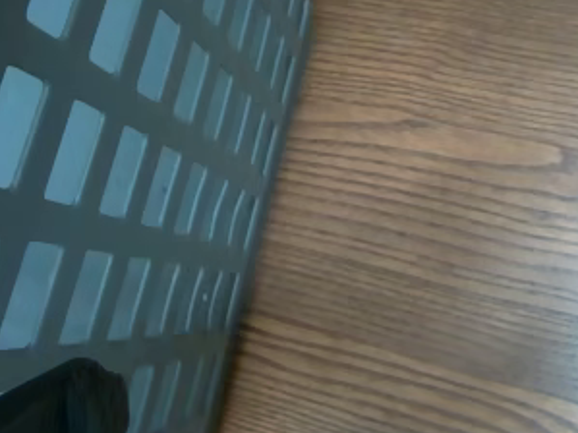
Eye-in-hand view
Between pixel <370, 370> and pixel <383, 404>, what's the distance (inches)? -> Approx. 0.7in
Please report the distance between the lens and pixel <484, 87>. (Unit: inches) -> Approx. 12.7in
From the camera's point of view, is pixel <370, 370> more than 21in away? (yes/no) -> No
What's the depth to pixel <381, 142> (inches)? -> Approx. 13.3in
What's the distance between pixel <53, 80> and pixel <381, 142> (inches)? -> Approx. 8.0in
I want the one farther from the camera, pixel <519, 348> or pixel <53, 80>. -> Pixel <519, 348>
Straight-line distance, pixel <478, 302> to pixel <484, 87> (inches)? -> Approx. 4.5in
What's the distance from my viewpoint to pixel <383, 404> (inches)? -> Approx. 12.5in
